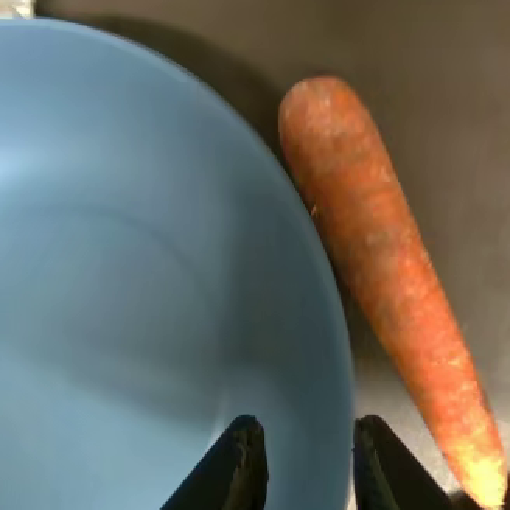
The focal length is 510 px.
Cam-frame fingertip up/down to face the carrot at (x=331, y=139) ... up
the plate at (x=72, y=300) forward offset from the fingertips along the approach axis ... 57 millimetres
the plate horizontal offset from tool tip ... 67 millimetres to the left
